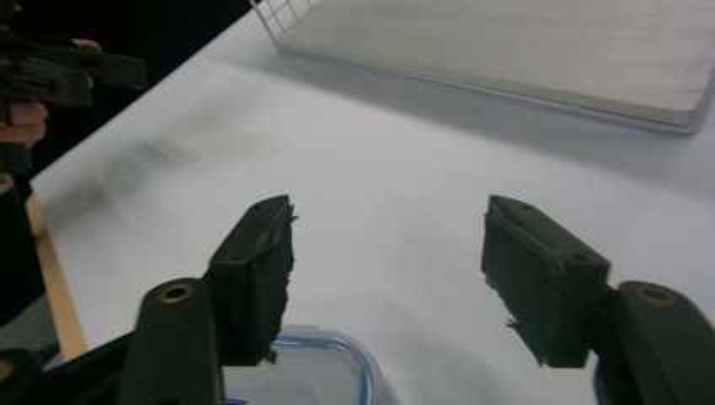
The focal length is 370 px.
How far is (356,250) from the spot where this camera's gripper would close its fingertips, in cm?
11.6

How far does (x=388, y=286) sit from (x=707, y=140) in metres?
0.180

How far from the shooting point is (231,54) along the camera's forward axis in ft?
1.570

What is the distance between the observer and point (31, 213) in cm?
42.3

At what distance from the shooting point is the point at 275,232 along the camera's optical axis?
8.5 cm

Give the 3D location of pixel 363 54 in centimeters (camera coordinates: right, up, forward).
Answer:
(0.7, 13.7, 33.6)

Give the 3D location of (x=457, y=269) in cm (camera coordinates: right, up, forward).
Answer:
(5.4, -3.5, 19.5)

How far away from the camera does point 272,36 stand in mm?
431

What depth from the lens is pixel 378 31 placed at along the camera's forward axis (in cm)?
35.0

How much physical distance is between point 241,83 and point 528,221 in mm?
406

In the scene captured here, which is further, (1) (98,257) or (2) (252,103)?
(2) (252,103)

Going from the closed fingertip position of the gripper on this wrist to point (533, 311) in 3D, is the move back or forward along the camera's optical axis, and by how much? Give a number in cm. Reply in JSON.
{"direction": "back", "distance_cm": 3.5}

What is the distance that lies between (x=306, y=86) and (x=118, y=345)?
0.333 meters

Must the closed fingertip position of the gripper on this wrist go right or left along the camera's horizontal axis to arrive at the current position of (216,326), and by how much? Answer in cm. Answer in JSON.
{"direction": "left", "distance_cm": 3.4}

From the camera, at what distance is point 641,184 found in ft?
0.609

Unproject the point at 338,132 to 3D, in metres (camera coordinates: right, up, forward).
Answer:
(-0.015, 0.059, 0.305)

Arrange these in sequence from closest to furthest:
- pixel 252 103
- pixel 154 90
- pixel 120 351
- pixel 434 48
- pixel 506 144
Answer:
pixel 120 351 → pixel 506 144 → pixel 434 48 → pixel 252 103 → pixel 154 90

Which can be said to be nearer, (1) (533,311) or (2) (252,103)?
(1) (533,311)

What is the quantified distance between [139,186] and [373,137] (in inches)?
9.90

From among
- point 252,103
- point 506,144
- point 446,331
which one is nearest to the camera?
point 446,331

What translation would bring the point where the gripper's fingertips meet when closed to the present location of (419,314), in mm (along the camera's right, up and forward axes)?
(23, -49, 76)

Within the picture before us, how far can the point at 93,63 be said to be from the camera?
0.306m

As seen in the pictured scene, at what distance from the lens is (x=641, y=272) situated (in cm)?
16.3

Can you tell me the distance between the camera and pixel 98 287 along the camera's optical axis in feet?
0.981

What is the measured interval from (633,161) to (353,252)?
0.533 ft

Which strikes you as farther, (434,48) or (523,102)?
(434,48)

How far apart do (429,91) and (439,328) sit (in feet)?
0.613
